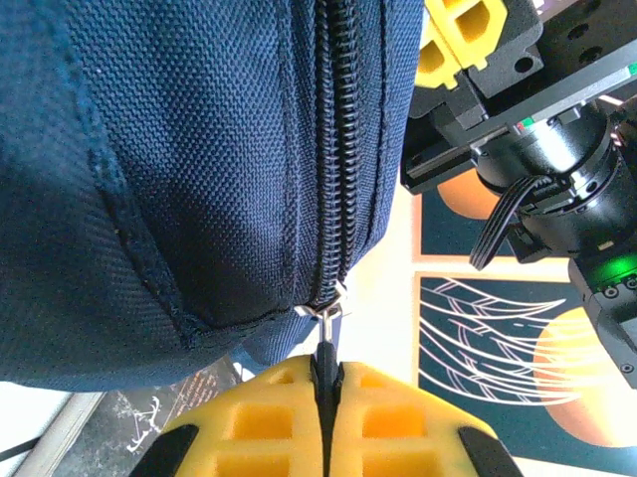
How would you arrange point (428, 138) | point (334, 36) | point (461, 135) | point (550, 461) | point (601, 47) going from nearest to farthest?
1. point (334, 36)
2. point (601, 47)
3. point (461, 135)
4. point (428, 138)
5. point (550, 461)

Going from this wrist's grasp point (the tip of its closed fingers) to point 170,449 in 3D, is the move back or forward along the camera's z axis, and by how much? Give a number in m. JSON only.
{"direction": "back", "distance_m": 0.036}

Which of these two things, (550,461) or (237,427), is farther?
(550,461)

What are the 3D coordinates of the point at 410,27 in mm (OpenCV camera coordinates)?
(18, -42, 77)

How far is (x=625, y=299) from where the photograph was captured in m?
0.20

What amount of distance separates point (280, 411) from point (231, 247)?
32 millimetres

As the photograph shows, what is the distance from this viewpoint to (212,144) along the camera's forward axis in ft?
0.21

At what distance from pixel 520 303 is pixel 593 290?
546mm

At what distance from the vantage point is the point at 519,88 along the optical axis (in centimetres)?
14.6

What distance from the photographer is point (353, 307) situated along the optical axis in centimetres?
73.7

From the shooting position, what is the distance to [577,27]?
13.9cm

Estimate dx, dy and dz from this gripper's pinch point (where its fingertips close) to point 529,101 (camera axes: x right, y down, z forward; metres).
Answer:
(0.076, -0.085, 0.048)

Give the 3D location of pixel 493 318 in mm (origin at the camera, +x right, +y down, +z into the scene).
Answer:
(320, 141, 710)

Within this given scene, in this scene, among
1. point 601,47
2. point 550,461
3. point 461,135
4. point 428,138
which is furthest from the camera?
point 550,461

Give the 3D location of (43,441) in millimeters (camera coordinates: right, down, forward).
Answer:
(-117, 86, 166)

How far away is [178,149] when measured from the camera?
65 mm

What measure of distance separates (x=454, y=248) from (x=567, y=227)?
558 millimetres

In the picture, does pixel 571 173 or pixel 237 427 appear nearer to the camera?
pixel 237 427

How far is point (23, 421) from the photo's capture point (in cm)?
16.0

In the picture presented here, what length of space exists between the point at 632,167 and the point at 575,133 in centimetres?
7.1

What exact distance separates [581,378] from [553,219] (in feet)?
2.03

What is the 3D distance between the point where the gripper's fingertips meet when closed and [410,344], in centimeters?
70.0

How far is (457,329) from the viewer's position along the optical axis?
72.8cm

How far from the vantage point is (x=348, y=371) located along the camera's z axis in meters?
0.08

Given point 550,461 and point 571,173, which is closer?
point 571,173

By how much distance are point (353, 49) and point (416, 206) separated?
28.44 inches

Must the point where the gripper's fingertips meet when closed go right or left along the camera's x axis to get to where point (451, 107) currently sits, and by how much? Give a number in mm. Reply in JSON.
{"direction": "right", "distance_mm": 50}
